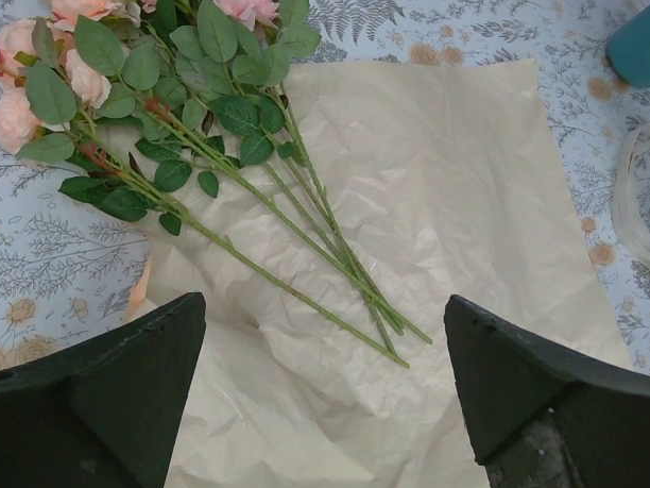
- Can you tell me whether the surface at column 237, row 202 or the surface at column 359, row 34 is closer to the camera?
- The surface at column 237, row 202.
- If I drew a straight line from the surface at column 387, row 189 to the surface at column 18, row 219, how long would it be? [meters]
- Roughly 0.356m.
- Give me the depth of the surface at column 443, row 440. [meters]
- Roughly 0.396m.
- Which one's nearer, the surface at column 65, row 67 or the surface at column 589, row 6?
- The surface at column 65, row 67.
- Is the surface at column 18, row 219 less than 0.6m away from where the picture was taken? Return a boolean.
- True
- Please determine how far apart the surface at column 359, row 34 and the surface at column 65, row 67 are. [meters]
- Roughly 0.322m.
